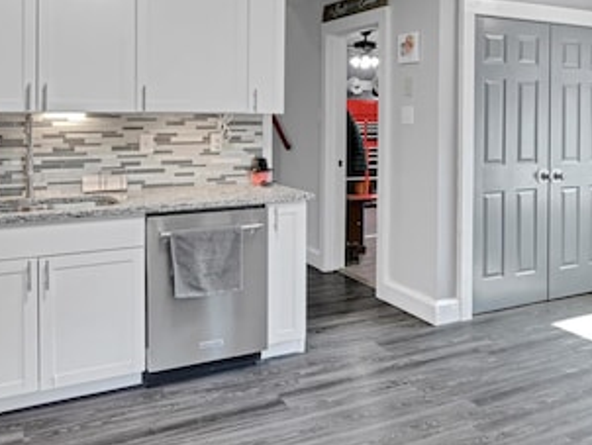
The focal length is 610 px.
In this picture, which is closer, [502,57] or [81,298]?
[81,298]

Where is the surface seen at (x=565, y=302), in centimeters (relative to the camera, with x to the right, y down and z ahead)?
(203, 58, 471)

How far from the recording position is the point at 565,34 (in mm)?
4353

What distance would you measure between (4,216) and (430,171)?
256 cm

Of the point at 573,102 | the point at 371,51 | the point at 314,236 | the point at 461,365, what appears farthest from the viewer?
the point at 371,51

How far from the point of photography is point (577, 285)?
4.83 m

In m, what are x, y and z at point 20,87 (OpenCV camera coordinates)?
(-1.37, -0.68, 3.05)

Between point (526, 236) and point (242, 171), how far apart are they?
6.99 feet

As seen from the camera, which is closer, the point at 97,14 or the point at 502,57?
the point at 97,14

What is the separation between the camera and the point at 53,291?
3.04m

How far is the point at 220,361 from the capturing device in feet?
11.6

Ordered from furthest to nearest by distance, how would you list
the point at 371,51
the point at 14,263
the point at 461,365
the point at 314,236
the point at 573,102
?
1. the point at 371,51
2. the point at 314,236
3. the point at 573,102
4. the point at 461,365
5. the point at 14,263

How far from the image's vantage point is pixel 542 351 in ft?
12.4

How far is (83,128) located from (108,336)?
117 cm

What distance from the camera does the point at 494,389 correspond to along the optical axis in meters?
3.30

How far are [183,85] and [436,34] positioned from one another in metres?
1.70

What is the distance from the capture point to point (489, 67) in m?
4.09

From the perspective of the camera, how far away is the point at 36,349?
304 centimetres

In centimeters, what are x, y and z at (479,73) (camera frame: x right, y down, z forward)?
(126, -102, 406)

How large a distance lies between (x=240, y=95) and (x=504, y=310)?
8.08 feet

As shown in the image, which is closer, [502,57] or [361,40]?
[502,57]

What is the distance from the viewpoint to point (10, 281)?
2945 millimetres

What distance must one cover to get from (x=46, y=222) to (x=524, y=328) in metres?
3.02
